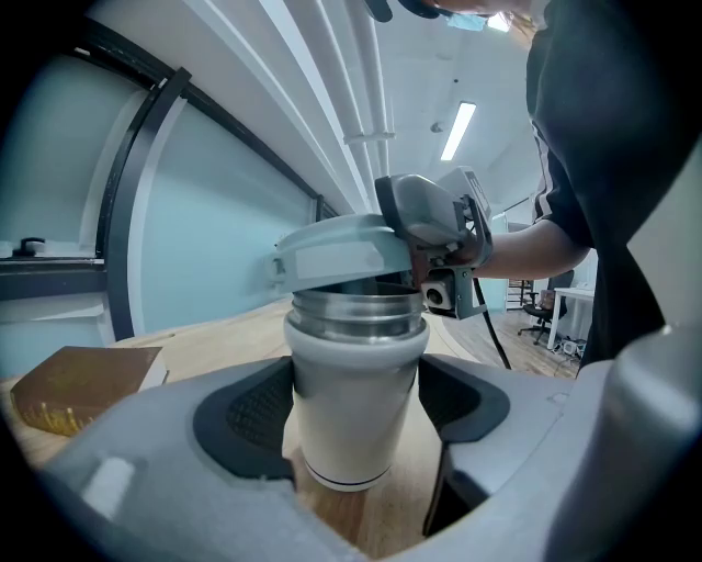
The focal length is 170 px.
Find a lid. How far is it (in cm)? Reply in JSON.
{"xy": [344, 248], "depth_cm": 7.0}
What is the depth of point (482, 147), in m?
2.14
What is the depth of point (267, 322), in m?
0.50
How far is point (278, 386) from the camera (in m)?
0.07
